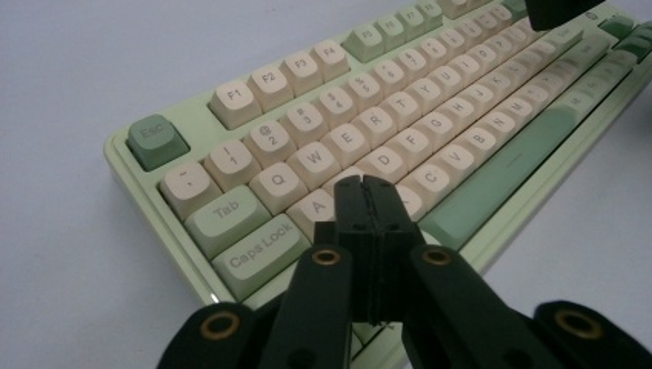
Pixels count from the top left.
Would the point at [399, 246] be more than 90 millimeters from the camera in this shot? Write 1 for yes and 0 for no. 0
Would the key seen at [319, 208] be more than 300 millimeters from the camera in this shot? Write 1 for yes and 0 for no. 0
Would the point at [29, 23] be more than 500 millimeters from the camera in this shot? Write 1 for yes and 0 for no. 0
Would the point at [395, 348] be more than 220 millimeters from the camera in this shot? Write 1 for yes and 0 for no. 0
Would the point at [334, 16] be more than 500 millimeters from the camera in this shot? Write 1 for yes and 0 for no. 0
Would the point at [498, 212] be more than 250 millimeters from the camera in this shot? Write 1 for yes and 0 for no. 0
